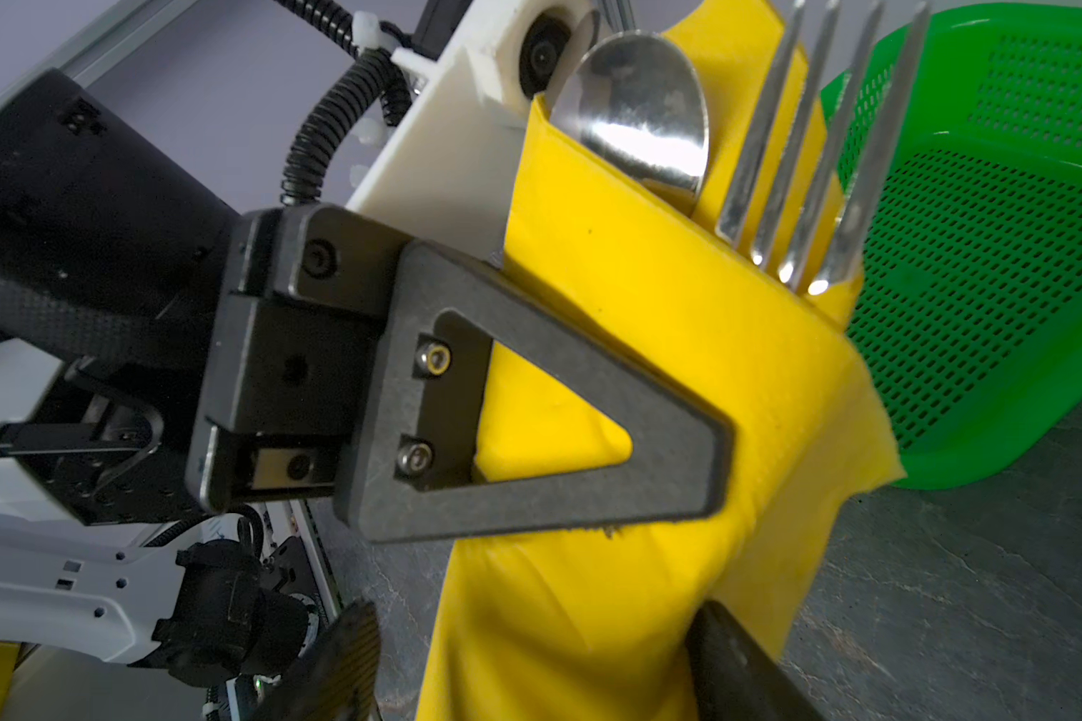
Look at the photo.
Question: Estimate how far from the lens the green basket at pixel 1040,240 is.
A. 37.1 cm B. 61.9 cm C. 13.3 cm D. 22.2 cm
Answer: A

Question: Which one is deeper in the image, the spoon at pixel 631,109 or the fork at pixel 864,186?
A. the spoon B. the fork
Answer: A

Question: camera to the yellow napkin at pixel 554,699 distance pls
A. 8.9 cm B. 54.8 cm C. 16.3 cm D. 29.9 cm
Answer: A

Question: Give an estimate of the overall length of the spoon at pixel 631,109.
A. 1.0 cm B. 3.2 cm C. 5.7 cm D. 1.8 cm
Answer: B

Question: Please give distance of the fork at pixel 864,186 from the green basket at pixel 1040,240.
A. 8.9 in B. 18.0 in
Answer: B

